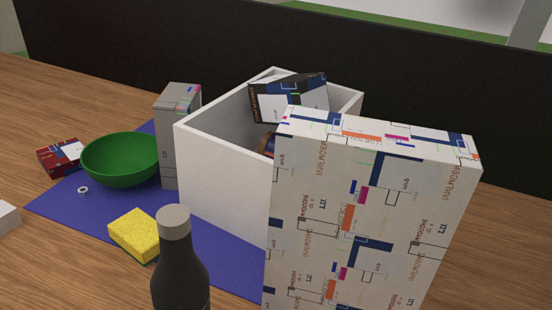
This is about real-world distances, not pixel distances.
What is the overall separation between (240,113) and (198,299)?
0.41 meters

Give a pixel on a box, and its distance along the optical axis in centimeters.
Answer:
(61, 158), 73.5 centimeters

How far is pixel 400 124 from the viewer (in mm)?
376

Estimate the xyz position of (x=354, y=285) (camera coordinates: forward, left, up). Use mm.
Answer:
(437, -88, -146)

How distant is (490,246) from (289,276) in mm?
411

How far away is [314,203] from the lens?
38.5cm

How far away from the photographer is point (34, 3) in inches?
52.51

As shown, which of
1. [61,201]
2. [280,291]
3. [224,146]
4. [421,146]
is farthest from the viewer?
[61,201]

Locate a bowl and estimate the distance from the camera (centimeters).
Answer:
(121, 158), 77.6 centimeters

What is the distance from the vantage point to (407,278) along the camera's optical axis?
412 millimetres

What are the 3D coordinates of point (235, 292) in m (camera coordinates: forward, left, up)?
(0.554, 0.057, -0.195)

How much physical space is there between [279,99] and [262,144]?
0.12m

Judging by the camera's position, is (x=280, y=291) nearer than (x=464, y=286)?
Yes

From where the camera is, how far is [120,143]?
0.78m

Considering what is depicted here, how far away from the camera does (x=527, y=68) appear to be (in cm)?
86.4

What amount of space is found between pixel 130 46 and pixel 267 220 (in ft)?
3.08

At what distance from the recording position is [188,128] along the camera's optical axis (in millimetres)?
584

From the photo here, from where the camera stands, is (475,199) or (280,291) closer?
(280,291)

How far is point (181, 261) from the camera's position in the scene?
0.37m

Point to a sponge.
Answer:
(136,236)
